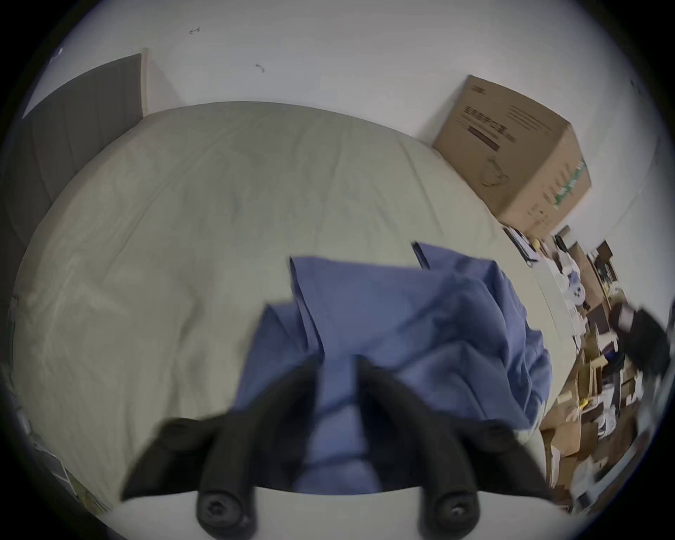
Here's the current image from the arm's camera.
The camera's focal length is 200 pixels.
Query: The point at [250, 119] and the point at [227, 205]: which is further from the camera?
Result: the point at [250, 119]
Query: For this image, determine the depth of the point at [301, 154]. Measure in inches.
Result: 14.2in
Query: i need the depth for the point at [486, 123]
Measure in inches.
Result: 20.7in
